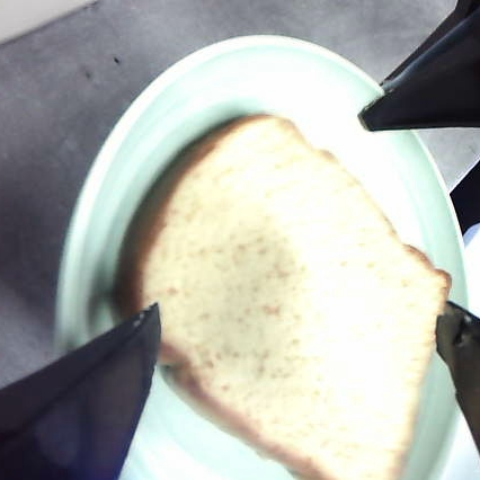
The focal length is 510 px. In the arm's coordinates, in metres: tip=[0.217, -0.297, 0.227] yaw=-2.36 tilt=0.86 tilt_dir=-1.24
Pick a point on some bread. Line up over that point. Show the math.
Bread: at (282, 307)
Where the gripper would land: (256, 338)
Gap right in the image: about 0.008 m
Gap up in the image: about 0.010 m
Image right, in the arm's axes = (cos(yaw), sin(yaw)) = (cos(-2.36), sin(-2.36)) = (-0.710, -0.704)
Image up, in the arm's axes = (-sin(yaw), cos(yaw)) = (0.704, -0.710)
Move = gap right * image right + gap up * image up = 0.008 * (-0.710, -0.704) + 0.010 * (0.704, -0.710) = (0.001, -0.013) m
New position = tip + move = (0.217, -0.297) + (0.001, -0.013) = (0.218, -0.310) m
Length of the move = sqrt(0.001^2 + (-0.013)^2) = 0.013 m
Lined up already (within 0.02 m)? 0.013 < 0.02, so yes
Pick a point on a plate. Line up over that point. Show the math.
Plate: at (101, 205)
Where the gripper would land: (256, 338)
Gap right in the image: about -0.050 m
Gap up in the image: about 0.032 m
Image right, in the arm's axes = (cos(yaw), sin(yaw)) = (cos(-2.36), sin(-2.36)) = (-0.710, -0.704)
Image up, in the arm's axes = (-sin(yaw), cos(yaw)) = (0.704, -0.710)
Move = gap right * image right + gap up * image up = -0.050 * (-0.710, -0.704) + 0.032 * (0.704, -0.710) = (0.058, 0.012) m
New position = tip + move = (0.217, -0.297) + (0.058, 0.012) = (0.275, -0.285) m
Length of the move = sqrt(0.058^2 + 0.012^2) = 0.059 m
Lined up already (within 0.02 m)? 0.059 >= 0.02, so no
